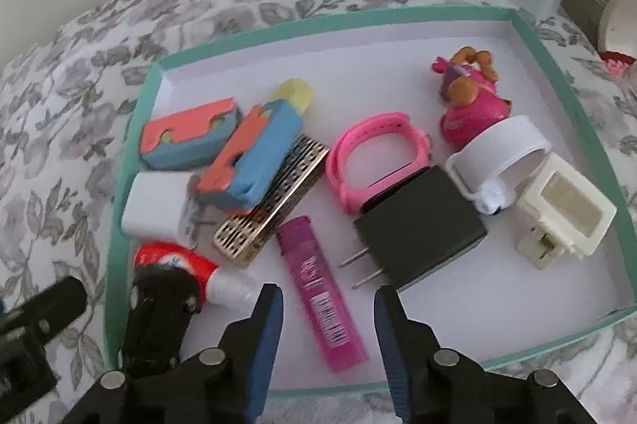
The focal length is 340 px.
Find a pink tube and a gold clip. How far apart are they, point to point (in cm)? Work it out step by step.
Pink tube: at (319, 290), depth ≈ 15.8 cm
Gold clip: at (273, 203), depth ≈ 17.4 cm
Difference across the image ≈ 4.8 cm
Depth difference = 17.4 − 15.8 = 1.6 cm
Straight-line distance = √(difference across the image² + depth difference²) = √(4.8² + 1.6²) = 5.1 cm
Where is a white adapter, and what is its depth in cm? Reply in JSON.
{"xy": [564, 211], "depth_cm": 14.2}
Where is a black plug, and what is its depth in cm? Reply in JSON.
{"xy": [421, 230], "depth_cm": 14.5}
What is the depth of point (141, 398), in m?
0.06
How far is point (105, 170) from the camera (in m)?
0.23
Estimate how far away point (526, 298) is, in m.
0.15
